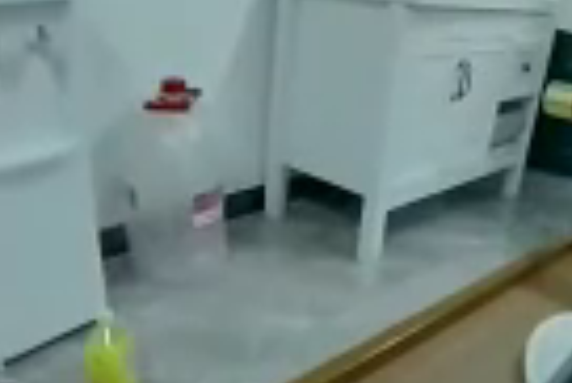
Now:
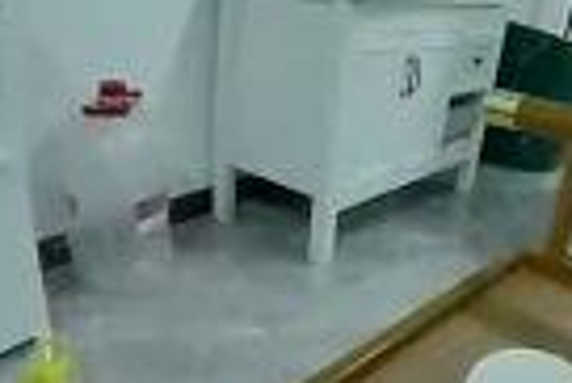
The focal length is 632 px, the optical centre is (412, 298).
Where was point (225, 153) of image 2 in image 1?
[279, 152]
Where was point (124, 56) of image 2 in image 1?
[185, 55]
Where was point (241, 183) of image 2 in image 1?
[294, 181]
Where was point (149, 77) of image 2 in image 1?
[208, 76]
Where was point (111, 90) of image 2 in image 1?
[172, 87]
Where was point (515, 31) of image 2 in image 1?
[563, 38]
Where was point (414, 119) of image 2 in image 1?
[463, 123]
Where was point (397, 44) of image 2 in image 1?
[449, 49]
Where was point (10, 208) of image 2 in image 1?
[75, 195]
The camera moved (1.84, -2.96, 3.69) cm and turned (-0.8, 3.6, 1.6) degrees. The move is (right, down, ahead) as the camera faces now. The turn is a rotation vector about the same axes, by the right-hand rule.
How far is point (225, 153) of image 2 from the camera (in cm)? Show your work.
Match in image 1: (279, 152)
Lens distortion: too large to triangulate
Depth by eye ≈ 188.1 cm
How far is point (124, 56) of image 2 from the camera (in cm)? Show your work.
Match in image 1: (185, 55)
Lens distortion: too large to triangulate
Depth by eye ≈ 150.2 cm
